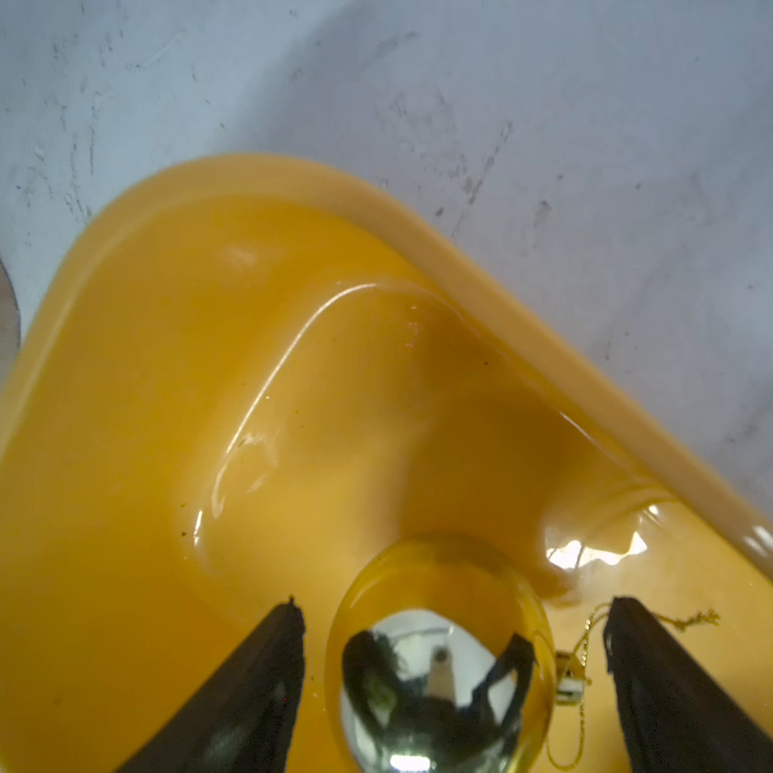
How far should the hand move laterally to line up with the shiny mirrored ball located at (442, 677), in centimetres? left by 0.3
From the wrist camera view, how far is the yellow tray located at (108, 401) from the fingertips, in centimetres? 9.3
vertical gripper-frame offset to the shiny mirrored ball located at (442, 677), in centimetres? down by 1.5
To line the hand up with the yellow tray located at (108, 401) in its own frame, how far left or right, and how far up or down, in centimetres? left by 8.1, up by 3.8
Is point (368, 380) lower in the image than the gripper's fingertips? no
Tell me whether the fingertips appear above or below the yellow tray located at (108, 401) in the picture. below
